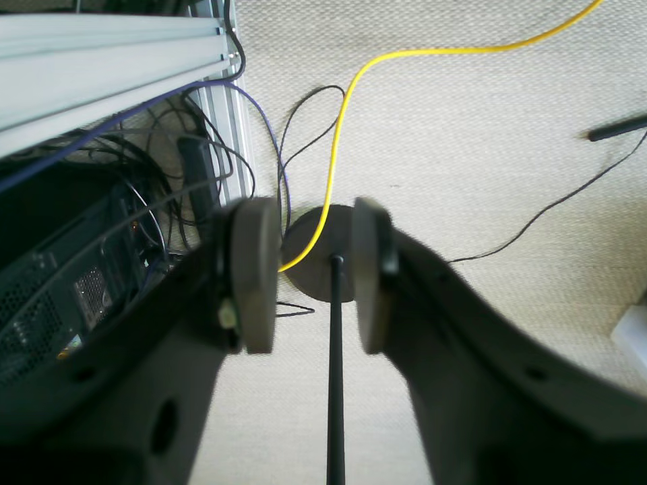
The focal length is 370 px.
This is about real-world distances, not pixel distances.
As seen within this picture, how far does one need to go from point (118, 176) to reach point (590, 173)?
0.799 m

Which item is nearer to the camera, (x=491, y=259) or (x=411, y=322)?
(x=411, y=322)

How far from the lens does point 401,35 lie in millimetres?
548

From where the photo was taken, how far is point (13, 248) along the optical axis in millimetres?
398

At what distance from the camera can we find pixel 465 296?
76 mm

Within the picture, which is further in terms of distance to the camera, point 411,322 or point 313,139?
point 313,139

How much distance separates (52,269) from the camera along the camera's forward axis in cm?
43.1

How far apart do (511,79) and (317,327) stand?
0.596m

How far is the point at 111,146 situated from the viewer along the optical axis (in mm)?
639

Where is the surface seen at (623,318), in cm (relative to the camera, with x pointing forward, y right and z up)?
(79.7, 63.8, -16.3)

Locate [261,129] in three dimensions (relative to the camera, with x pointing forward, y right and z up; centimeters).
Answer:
(62.7, -10.6, 19.2)

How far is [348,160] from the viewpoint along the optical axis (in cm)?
65.1

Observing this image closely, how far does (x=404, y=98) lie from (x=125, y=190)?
472 millimetres

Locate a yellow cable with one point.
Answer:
(339,124)

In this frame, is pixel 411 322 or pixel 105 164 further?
pixel 105 164

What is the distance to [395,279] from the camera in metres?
0.086

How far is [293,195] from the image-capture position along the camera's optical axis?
0.688 m

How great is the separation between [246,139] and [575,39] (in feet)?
1.716
